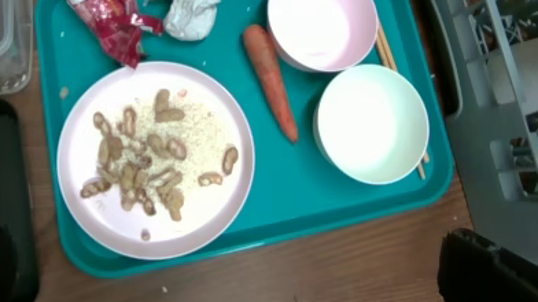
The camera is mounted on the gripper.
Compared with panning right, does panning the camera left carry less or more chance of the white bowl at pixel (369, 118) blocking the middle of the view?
less
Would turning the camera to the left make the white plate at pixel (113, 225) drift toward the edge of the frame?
no
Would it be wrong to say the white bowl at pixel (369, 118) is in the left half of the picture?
yes
